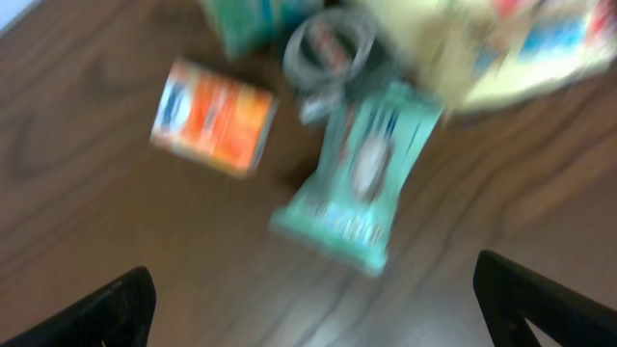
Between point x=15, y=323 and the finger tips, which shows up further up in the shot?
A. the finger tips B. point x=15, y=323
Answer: A
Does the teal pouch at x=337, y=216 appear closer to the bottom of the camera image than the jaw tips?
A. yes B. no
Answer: B
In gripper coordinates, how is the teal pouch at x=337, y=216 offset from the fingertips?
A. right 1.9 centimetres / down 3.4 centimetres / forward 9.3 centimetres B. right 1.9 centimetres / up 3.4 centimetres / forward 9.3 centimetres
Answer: A
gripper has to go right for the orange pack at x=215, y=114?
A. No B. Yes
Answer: A
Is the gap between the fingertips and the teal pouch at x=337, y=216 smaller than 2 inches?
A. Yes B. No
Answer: B
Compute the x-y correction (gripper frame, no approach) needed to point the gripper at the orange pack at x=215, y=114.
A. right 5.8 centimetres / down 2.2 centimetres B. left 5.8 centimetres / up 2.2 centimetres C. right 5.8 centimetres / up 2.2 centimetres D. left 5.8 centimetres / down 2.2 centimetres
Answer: B
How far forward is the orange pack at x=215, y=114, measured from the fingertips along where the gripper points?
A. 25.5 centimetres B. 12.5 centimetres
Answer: B
